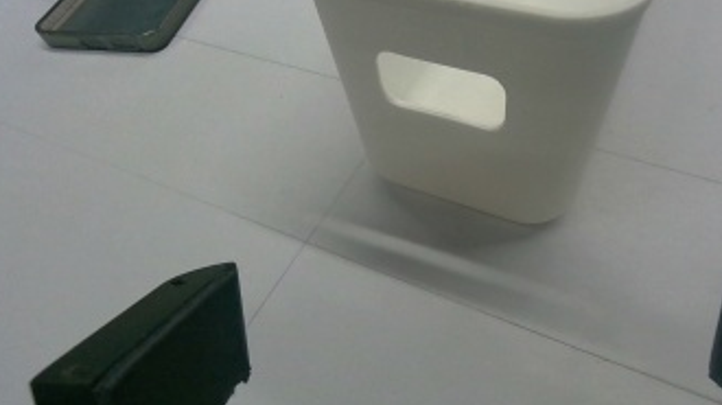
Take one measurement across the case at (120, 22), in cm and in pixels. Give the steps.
Real size ~ 8.5 cm
Endpoints: (38, 22), (182, 22)
Size in the image = 182 - 38 = 144 px
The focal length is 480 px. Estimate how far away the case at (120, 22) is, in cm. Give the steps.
Distance from the camera = focal length * real size / size in the image = 480 * 8.5 / 144 = 28.3 cm
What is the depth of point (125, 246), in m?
0.20
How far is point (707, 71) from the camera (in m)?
0.23
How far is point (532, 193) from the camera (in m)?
0.17
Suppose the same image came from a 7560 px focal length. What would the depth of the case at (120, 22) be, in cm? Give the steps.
Distance from the camera = focal length * real size / size in the image = 7560 * 8.5 / 144 = 446.2 cm
